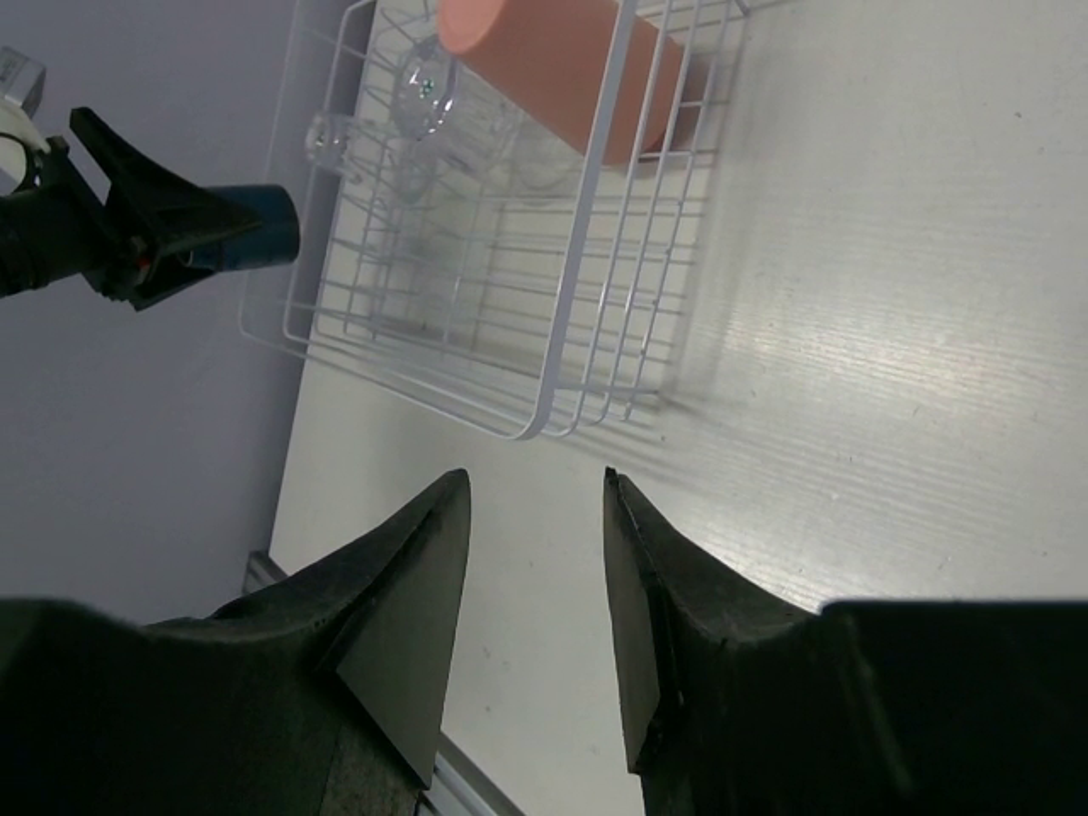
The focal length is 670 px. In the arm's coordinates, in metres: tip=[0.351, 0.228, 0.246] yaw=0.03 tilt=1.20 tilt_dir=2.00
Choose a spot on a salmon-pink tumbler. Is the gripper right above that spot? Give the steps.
Salmon-pink tumbler: at (538, 50)
Where the gripper would land: (900, 502)
Offset right in the image ≈ -0.111 m
Offset up in the image ≈ 0.224 m
Image right, in the arm's axes = (cos(yaw), sin(yaw)) = (cos(0.03), sin(0.03)) = (1.000, 0.030)
Image up, in the arm's axes = (-sin(yaw), cos(yaw)) = (-0.030, 1.000)
Move = offset right · image right + offset up · image up = -0.111 · (1.000, 0.030) + 0.224 · (-0.030, 1.000) = (-0.118, 0.221) m
Target = tip + move = (0.351, 0.228) + (-0.118, 0.221) = (0.233, 0.449) m
Distance to move = √((-0.118)² + 0.221²) = 0.251 m
Lined up (within 0.02 m)? 0.251 ≥ 0.02, so no
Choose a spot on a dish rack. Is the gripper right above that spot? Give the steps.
Dish rack: at (515, 301)
Where the gripper would land: (900, 502)
Offset right in the image ≈ -0.263 m
Offset up in the image ≈ 0.155 m
Image right, in the arm's axes = (cos(yaw), sin(yaw)) = (cos(0.03), sin(0.03)) = (1.000, 0.030)
Image up, in the arm's axes = (-sin(yaw), cos(yaw)) = (-0.030, 1.000)
Move = offset right · image right + offset up · image up = -0.263 · (1.000, 0.030) + 0.155 · (-0.030, 1.000) = (-0.268, 0.147) m
Target = tip + move = (0.351, 0.228) + (-0.268, 0.147) = (0.083, 0.375) m
Distance to move = √((-0.268)² + 0.147²) = 0.306 m
Lined up (within 0.02 m)? 0.306 ≥ 0.02, so no
